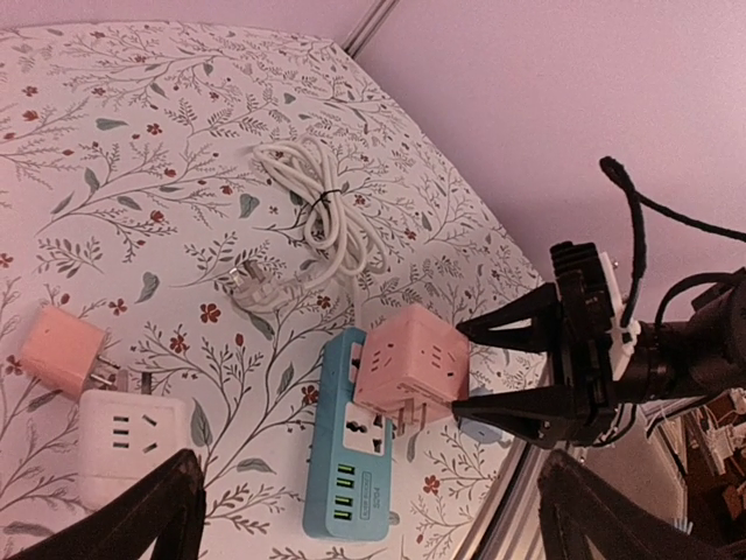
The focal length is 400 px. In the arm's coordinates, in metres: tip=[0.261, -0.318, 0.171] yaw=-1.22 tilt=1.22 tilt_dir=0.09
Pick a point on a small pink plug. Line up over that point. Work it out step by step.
Small pink plug: at (61, 350)
Going straight down, the gripper lands at: (209, 509)
Gap right in the image ≈ -0.109 m
Gap up in the image ≈ 0.060 m
Image right, in the arm's axes = (cos(yaw), sin(yaw)) = (cos(-1.22), sin(-1.22)) = (0.344, -0.939)
Image up, in the arm's axes = (-sin(yaw), cos(yaw)) = (0.939, 0.344)
Move = gap right × image right + gap up × image up = -0.109 × (0.344, -0.939) + 0.060 × (0.939, 0.344) = (0.019, 0.123) m
Target = tip + move = (0.261, -0.318) + (0.019, 0.123) = (0.280, -0.195) m
Length of the move = √(0.019² + 0.123²) = 0.124 m
Lined up before the move (within 0.02 m)? 0.124 ≥ 0.02, so no
